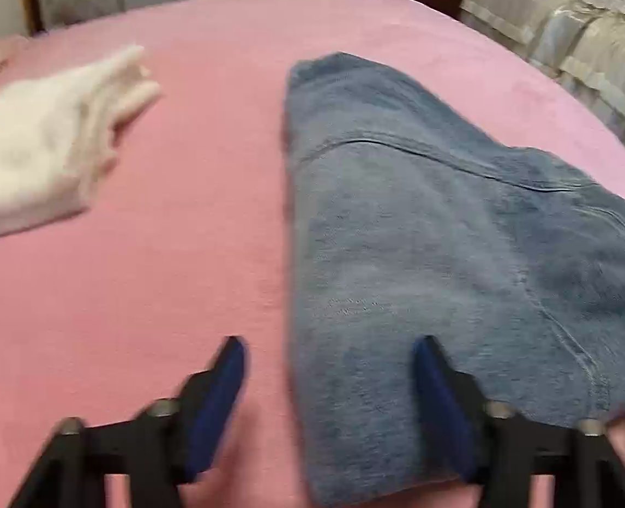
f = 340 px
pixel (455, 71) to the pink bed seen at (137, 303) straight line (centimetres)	55.1
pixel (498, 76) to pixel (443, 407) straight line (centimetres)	62.4
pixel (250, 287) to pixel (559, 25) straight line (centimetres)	147.8
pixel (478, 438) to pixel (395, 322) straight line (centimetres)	5.7
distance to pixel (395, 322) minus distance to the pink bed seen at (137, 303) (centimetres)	-5.6
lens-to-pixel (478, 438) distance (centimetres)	6.1
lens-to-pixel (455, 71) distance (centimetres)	46.2
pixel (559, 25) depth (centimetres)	80.5
